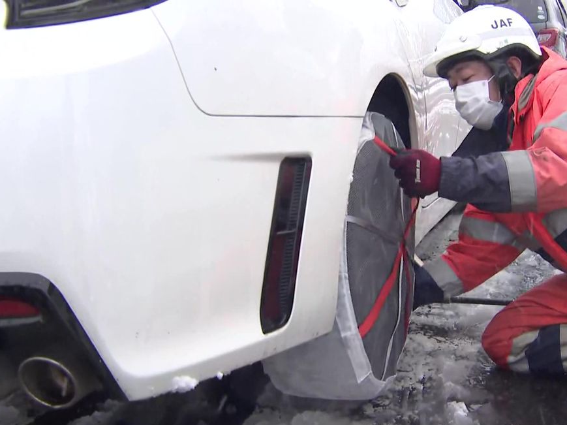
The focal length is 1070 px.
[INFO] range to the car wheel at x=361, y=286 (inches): 94.3
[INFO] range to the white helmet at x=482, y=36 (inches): 105.7
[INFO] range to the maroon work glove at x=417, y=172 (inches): 98.3
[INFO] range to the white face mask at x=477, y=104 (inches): 107.1
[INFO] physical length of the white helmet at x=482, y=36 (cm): 27.9
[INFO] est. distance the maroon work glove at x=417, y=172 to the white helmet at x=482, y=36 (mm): 431
